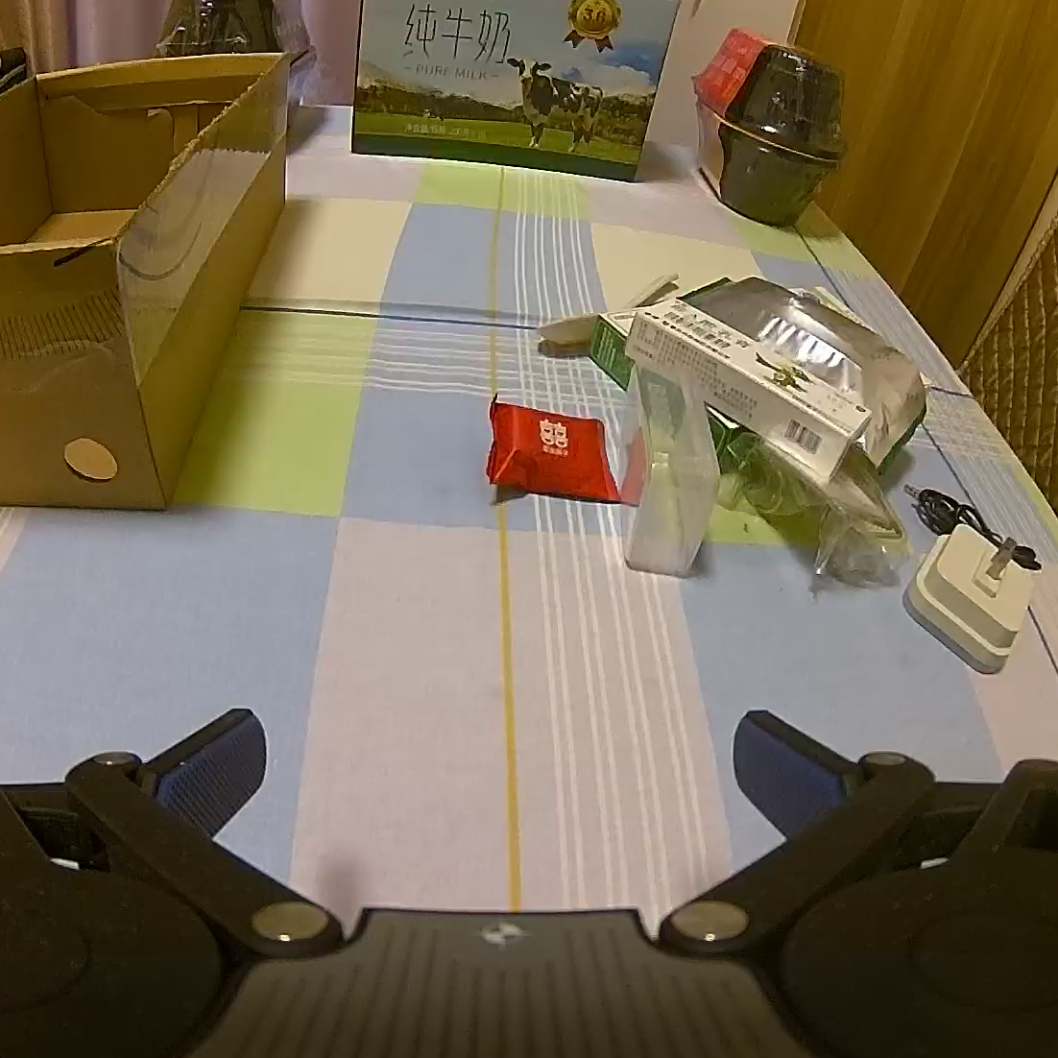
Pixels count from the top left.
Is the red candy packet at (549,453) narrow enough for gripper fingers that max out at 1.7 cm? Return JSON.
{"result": false}
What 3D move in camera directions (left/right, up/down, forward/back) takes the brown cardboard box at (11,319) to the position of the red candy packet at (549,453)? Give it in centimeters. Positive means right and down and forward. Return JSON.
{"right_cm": 19.5, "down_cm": 4.0, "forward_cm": 11.2}
